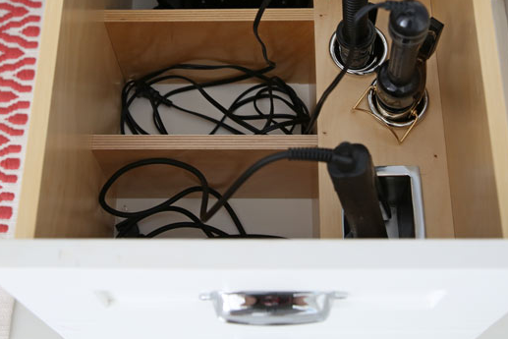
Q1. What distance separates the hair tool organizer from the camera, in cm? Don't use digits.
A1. One hundred eleven centimetres.

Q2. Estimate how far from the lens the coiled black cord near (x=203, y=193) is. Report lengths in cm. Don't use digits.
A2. One hundred six centimetres.

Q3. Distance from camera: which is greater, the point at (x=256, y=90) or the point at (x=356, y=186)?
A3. The point at (x=256, y=90).

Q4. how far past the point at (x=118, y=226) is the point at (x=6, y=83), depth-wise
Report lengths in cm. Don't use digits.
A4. Thirty-five centimetres.

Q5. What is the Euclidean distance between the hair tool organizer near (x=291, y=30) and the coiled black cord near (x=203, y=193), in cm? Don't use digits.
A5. Eighteen centimetres.

